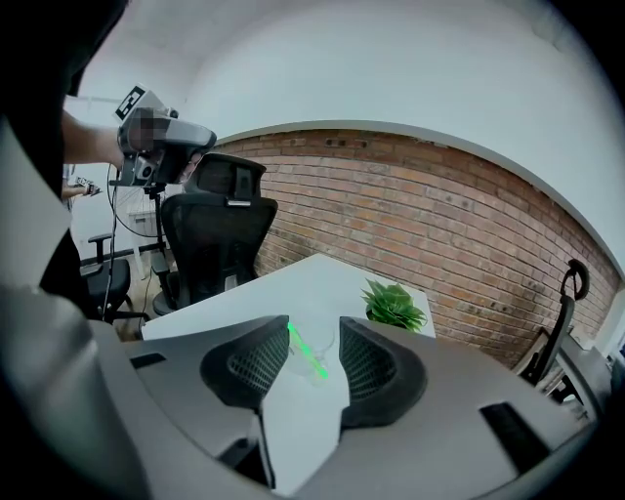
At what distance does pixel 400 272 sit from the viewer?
68.5 centimetres

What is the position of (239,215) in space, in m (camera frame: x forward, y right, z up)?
(0.581, -0.310, 0.141)

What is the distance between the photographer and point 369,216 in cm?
70.5

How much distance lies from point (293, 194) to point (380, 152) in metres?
0.542

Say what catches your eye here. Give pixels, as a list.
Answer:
- star stick (308,352)

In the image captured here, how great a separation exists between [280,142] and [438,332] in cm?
153.3

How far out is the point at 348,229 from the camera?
76.8 centimetres

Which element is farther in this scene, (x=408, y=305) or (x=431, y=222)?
(x=431, y=222)

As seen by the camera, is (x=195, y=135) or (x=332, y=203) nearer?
(x=195, y=135)

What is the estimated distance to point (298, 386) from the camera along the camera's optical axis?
0.703 feet

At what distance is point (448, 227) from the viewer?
0.539m

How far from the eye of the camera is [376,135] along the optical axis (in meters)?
0.597

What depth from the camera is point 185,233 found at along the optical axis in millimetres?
436

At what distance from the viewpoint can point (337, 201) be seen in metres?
0.765

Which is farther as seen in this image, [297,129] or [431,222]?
[297,129]

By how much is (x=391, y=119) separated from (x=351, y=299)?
0.738 m

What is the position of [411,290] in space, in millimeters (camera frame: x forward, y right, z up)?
(632, 483, -206)

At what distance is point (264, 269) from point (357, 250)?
0.745 meters
